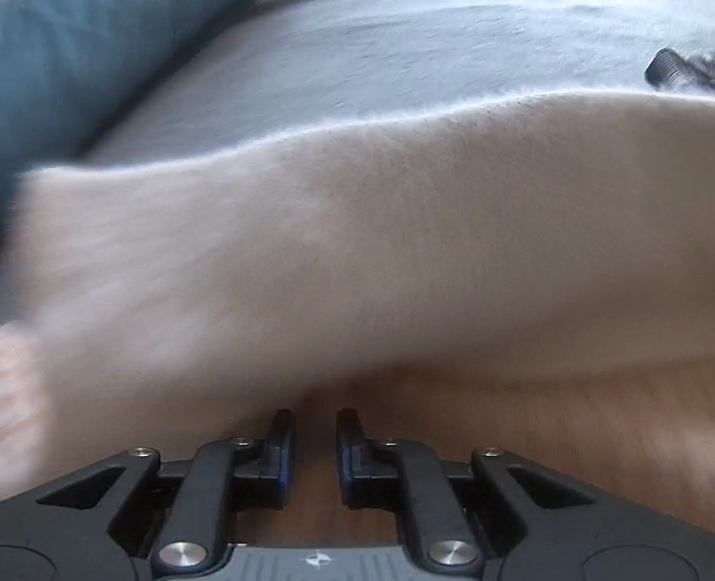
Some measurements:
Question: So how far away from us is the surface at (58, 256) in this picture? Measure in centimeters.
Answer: 10.4

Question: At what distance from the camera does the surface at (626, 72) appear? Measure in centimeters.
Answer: 26.0

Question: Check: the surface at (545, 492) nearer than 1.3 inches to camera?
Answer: no

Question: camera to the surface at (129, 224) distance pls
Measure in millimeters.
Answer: 106

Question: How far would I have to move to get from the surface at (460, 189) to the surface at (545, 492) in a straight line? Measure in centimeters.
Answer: 6.7

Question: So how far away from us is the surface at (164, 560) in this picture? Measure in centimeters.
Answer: 5.2

